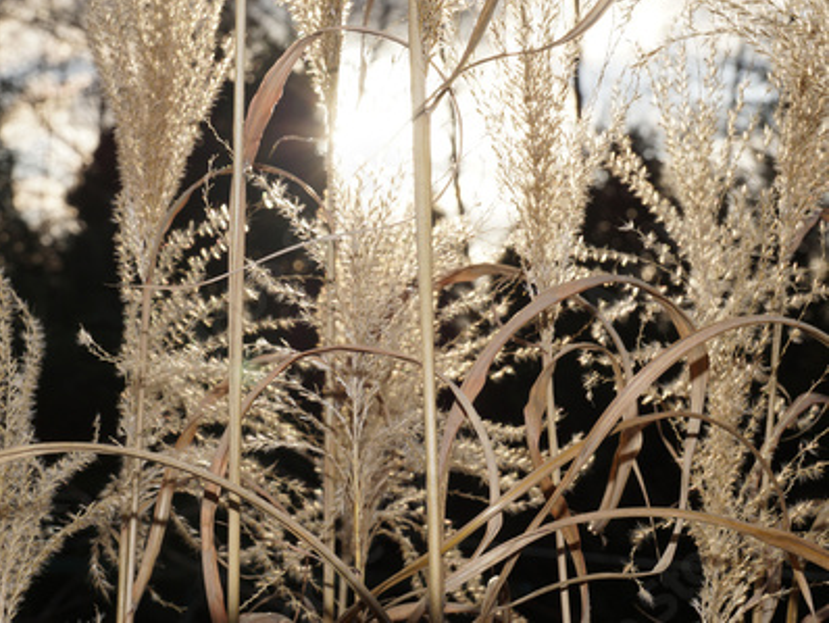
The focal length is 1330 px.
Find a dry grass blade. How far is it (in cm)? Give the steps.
Location: (528, 317)
Edge pixels: (446, 421), (640, 280)
Size in the image = √((640 - 446)² + (421 - 280)²) = 240 px
Actual size ≈ 13.7 cm
Depth = focal length · actual size / size in the image = 1330 · 13.7 / 240 = 75.9 cm
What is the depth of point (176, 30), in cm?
98.7
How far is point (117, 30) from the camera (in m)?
1.000
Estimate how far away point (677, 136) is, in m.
1.052
